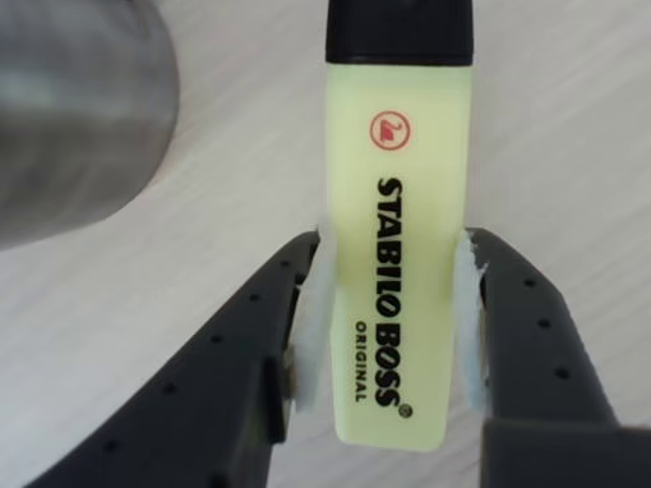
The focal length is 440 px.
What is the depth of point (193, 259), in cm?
17.5
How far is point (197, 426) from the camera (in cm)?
6.5
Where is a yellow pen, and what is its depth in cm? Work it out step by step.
Pixel: (397, 130)
Edges: (328, 162), (466, 162)
Apparent size = 466 - 328 = 138 px
True size ≈ 3.6 cm
Depth = focal length × true size / apparent size = 440 × 3.6 / 138 = 11.5 cm
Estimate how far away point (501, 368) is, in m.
0.071
